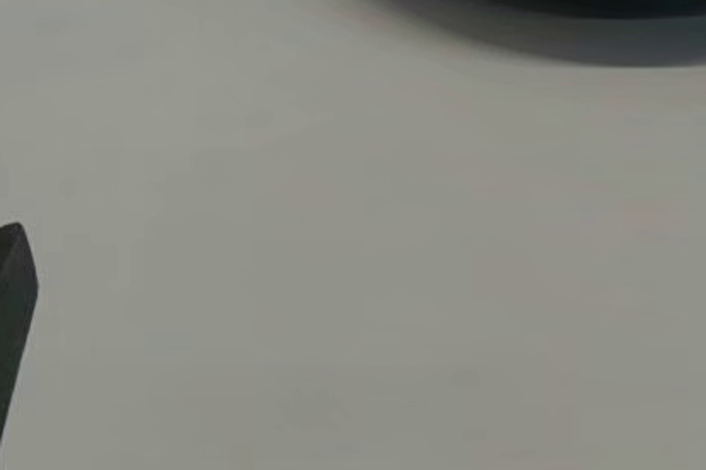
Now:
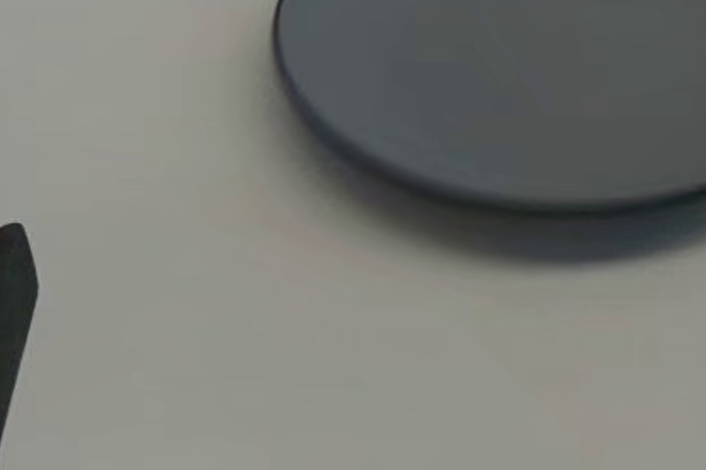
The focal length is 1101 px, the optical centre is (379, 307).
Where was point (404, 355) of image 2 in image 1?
[436, 121]
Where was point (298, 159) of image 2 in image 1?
out of view
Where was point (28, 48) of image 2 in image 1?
out of view
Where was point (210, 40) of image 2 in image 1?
out of view
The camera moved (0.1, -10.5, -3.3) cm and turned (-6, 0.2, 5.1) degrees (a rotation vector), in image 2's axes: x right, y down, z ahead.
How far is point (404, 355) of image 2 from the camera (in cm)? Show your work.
Same point in image 1: (436, 121)
Lens distortion: small
Without the rotation = (436, 121) rotated by (6, -0.2, -5.1) degrees = (411, -4)
Disparity in y = -4 - 355 = -359 px
Pixels from centre = -4 - 307 = -311 px
Depth = (focal length * move down - pixels from centre * move ahead) / disparity = (1101 * (-10.5) - (-311) * (-3.3)) / (-359) = (-11560.5 - 1026.3) / (-359) = -12586.8 / (-359) = 35.1 cm
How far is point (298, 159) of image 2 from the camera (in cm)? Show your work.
Same point in image 1: out of view, so can't triangulate
Estimated depth: about 41.7 cm
